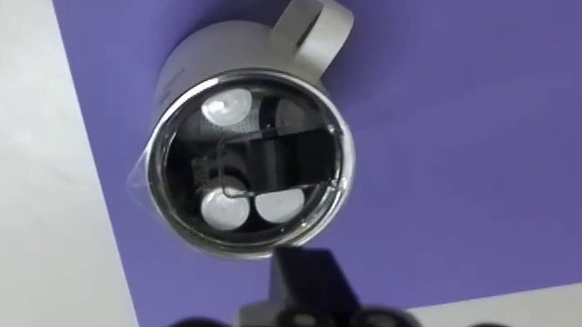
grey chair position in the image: Not in frame
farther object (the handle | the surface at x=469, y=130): The surface at x=469, y=130
